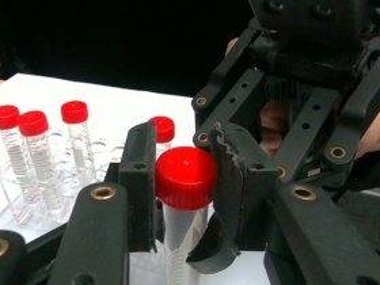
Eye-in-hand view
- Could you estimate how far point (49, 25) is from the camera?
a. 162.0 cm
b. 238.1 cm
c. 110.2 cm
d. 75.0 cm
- c
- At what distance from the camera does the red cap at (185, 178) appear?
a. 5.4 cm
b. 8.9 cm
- b
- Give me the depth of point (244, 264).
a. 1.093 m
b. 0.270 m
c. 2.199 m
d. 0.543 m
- b
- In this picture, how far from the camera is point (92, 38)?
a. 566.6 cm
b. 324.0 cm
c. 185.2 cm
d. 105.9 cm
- d
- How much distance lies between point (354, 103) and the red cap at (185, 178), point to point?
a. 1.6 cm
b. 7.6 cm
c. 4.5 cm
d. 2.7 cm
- b
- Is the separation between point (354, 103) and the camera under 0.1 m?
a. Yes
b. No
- b
